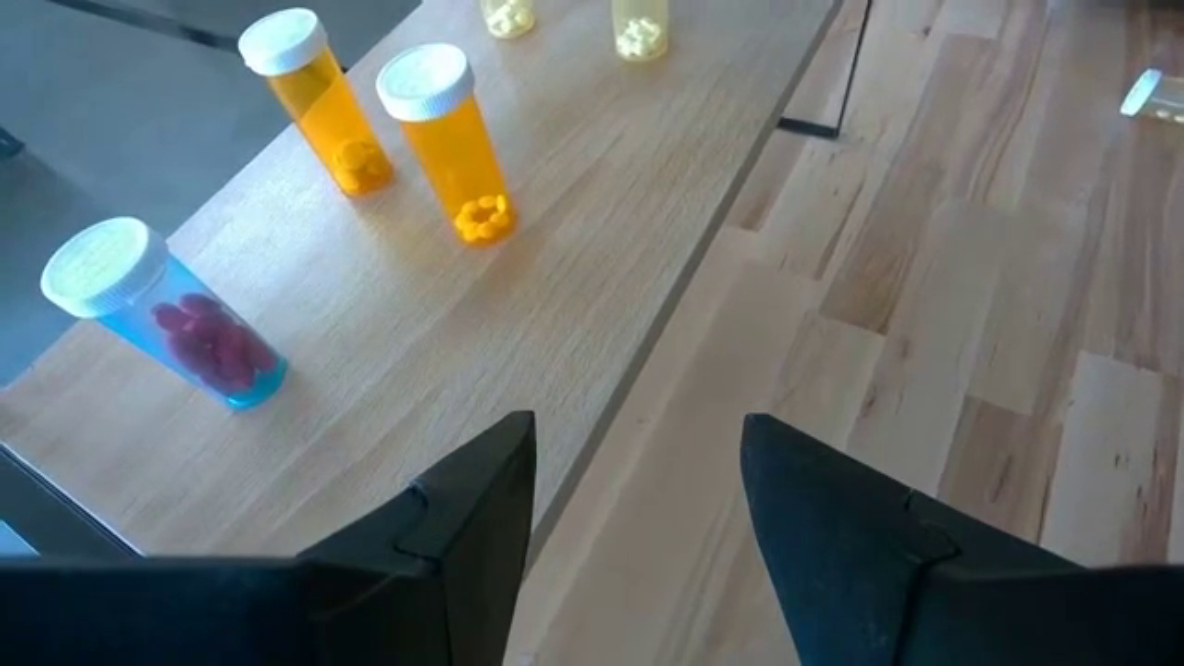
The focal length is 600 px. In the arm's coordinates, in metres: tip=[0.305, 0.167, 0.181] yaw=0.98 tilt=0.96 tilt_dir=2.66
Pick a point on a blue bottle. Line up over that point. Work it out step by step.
Blue bottle: pixel (165, 317)
Spot straight below the gripper: (690, 625)
Error right in the picture: about -0.121 m
Error up in the picture: about 0.044 m
Picture right, in the arm's axes = (cos(yaw), sin(yaw)) = (cos(0.98), sin(0.98)) = (0.557, 0.830)
Picture up, in the arm's axes = (-sin(yaw), cos(yaw)) = (-0.830, 0.557)
Move = error right * picture right + error up * picture up = -0.121 * (0.557, 0.830) + 0.044 * (-0.830, 0.557) = (-0.104, -0.076) m
Target = tip + move = (0.305, 0.167) + (-0.104, -0.076) = (0.201, 0.091) m
Length of the move = sqrt((-0.104)^2 + (-0.076)^2) = 0.129 m
Lined up before the move (within 0.02 m)? 0.129 >= 0.02, so no
